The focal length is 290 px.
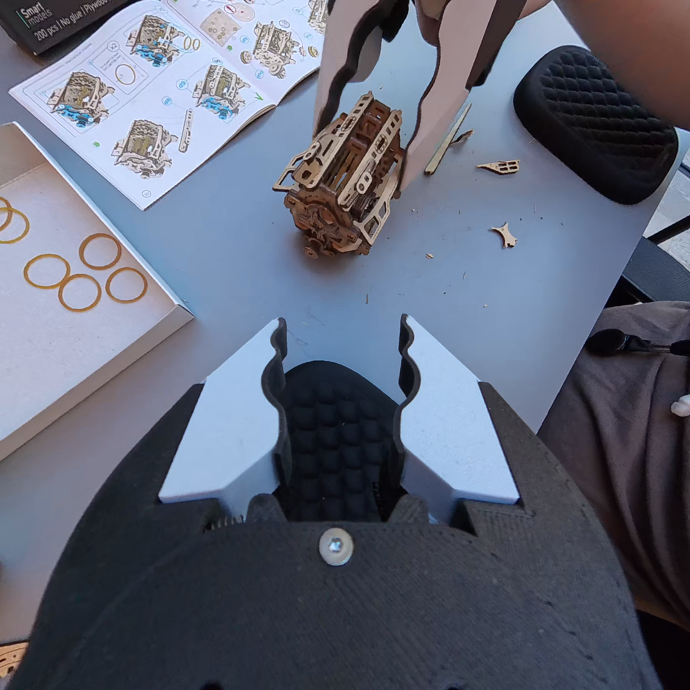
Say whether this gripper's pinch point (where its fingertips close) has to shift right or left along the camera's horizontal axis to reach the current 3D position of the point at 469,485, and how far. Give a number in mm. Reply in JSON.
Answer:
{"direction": "right", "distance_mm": 28}

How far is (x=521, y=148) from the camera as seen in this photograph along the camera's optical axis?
0.304 metres

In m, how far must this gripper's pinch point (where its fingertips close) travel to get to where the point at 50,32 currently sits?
0.334

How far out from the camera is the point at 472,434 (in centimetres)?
7.5

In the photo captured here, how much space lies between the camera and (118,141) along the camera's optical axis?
0.776 feet

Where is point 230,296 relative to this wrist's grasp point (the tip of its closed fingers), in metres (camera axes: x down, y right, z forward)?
(-0.024, -0.090, 0.078)

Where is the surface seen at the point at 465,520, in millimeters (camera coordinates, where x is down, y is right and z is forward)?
(35, 24, 58)

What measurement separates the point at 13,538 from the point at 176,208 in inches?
9.82

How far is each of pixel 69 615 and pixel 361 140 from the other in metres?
0.231

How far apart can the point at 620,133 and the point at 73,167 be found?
515 millimetres

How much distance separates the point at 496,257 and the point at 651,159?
21.2 cm

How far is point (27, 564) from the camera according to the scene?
18.2 cm

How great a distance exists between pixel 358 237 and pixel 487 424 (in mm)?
167

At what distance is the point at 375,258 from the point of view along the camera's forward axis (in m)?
0.257

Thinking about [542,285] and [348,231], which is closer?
[348,231]

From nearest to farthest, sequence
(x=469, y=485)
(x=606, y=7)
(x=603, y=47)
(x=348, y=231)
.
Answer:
(x=469, y=485), (x=348, y=231), (x=606, y=7), (x=603, y=47)

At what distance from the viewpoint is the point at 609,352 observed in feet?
1.028

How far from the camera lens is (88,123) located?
9.23 inches

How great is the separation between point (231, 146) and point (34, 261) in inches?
6.89

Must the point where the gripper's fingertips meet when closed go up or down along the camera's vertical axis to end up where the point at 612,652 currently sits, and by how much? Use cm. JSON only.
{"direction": "down", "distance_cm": 5.9}

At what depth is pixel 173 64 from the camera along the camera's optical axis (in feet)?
0.819

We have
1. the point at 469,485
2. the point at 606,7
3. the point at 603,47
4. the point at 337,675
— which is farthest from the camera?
the point at 603,47

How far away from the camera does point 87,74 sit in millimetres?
241

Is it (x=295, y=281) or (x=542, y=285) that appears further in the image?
(x=542, y=285)

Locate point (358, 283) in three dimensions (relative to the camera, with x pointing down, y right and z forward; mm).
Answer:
(-53, 12, 250)

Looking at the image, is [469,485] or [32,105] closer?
[469,485]

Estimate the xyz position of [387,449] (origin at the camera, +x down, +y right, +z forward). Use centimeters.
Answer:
(7.6, 3.1, 21.1)
